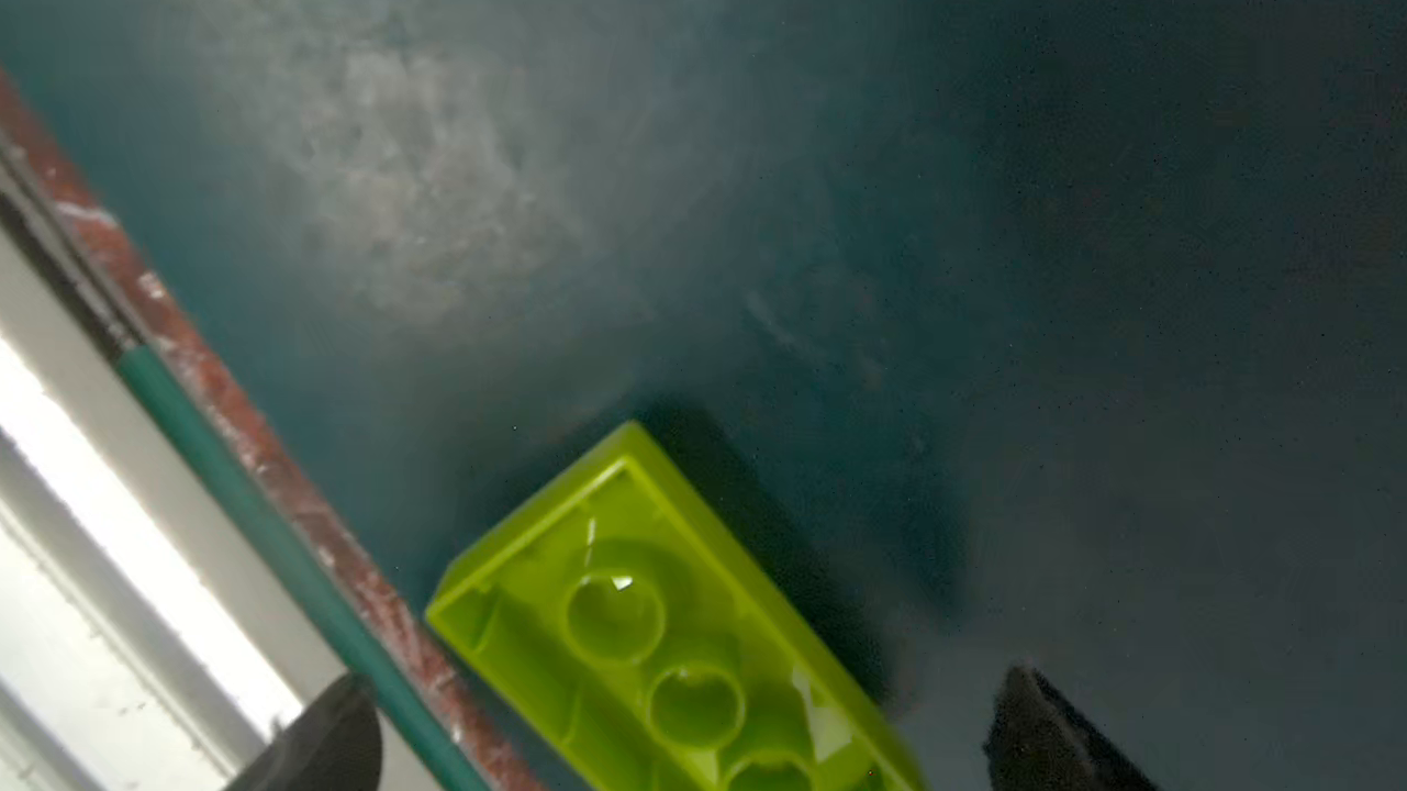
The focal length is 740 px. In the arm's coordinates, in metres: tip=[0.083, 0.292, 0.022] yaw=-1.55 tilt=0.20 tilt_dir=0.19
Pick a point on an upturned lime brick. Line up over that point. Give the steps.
Upturned lime brick: at (694, 709)
Going straight down, the gripper lands at: (679, 708)
Offset right in the image ≈ 0.002 m
Offset up in the image ≈ -0.002 m
Image right, in the arm's axes = (cos(yaw), sin(yaw)) = (cos(-1.55), sin(-1.55)) = (0.021, -1.000)
Image up, in the arm's axes = (-sin(yaw), cos(yaw)) = (1.000, 0.021)
Move = offset right × image right + offset up × image up = 0.002 × (0.021, -1.000) + (-0.002) × (1.000, 0.021) = (-0.002, -0.002) m
New position = tip + move = (0.083, 0.292) + (-0.002, -0.002) = (0.081, 0.290) m
Distance to move = √((-0.002)² + (-0.002)²) = 0.003 m
Lined up already (within 0.02 m)? 0.003 < 0.02, so yes
